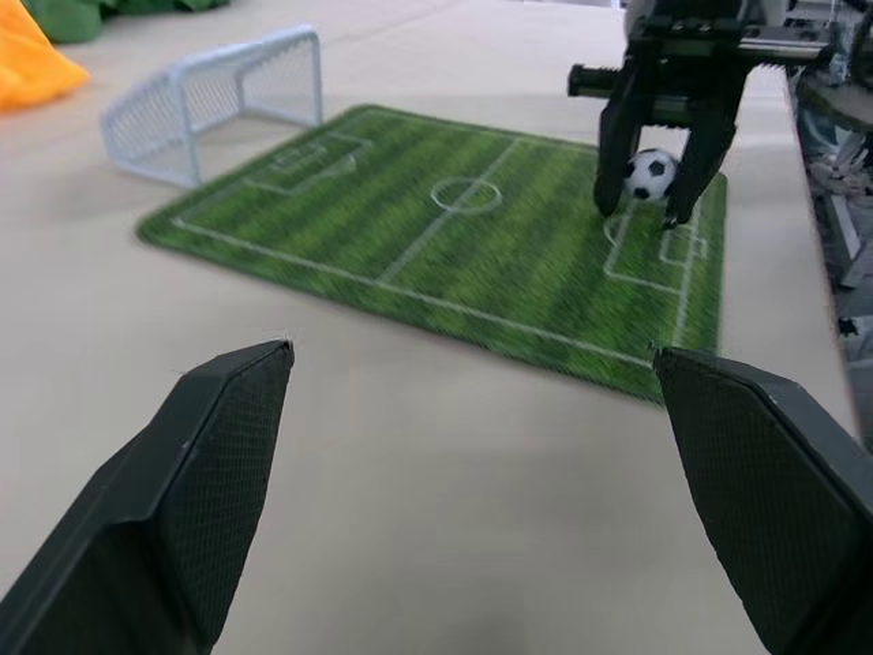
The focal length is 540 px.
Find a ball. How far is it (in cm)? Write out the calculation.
Location: (649, 173)
Endpoints: (641, 199), (658, 149)
Span in the image = √((658 − 641)² + (199 − 149)²) = 53 px
Real span ≈ 2.2 cm
Depth = focal length × real span ÷ span in the image = 540 × 2.2 ÷ 53 = 22.4 cm
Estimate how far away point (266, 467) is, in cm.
8.8
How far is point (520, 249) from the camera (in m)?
0.22
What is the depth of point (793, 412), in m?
0.07
